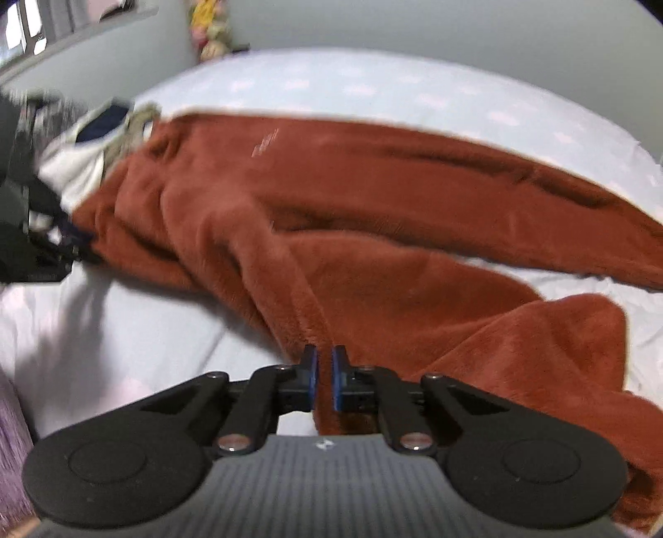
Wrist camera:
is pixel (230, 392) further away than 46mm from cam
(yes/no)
Yes.

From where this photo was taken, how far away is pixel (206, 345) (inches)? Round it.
Close to 9in.

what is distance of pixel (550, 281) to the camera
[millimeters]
That's 228mm.

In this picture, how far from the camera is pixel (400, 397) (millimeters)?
About 79mm from the camera.

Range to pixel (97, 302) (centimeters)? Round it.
Looks like 25cm.

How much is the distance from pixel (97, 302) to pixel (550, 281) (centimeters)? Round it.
Straight line: 43cm.

